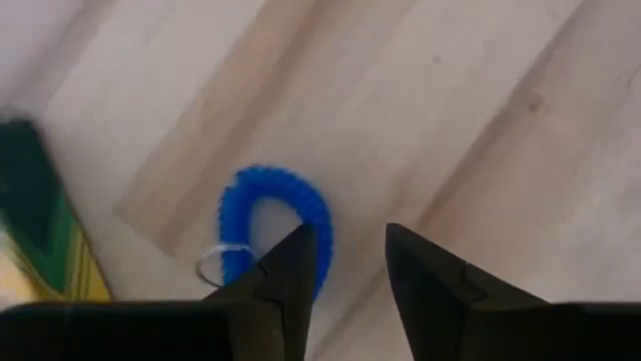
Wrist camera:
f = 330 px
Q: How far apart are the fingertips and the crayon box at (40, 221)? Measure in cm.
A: 10.6
